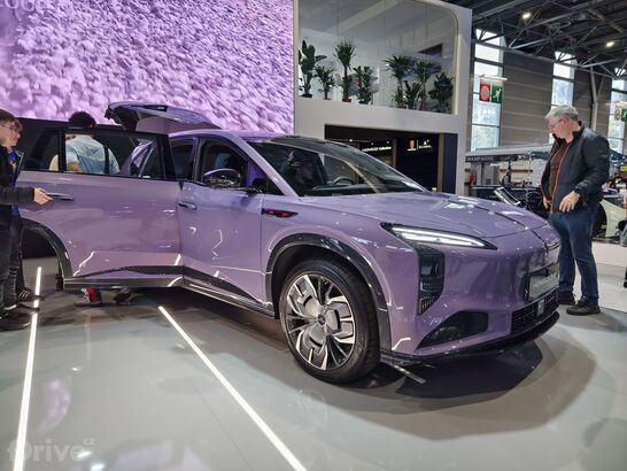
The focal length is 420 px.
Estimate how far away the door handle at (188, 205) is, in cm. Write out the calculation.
Opposite edges: (177, 203), (197, 207)
Real span ≈ 15.6 cm
Apparent span = √((197 - 177)² + (207 - 203)²) = 20 px
Depth = focal length × real span / apparent span = 420 × 15.6 / 20 = 327.6 cm
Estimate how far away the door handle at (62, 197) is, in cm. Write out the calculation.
Opposite edges: (48, 194), (73, 198)
Real span ≈ 19.9 cm
Apparent span = √((73 - 48)² + (198 - 194)²) = 25 px
Depth = focal length × real span / apparent span = 420 × 19.9 / 25 = 334.3 cm
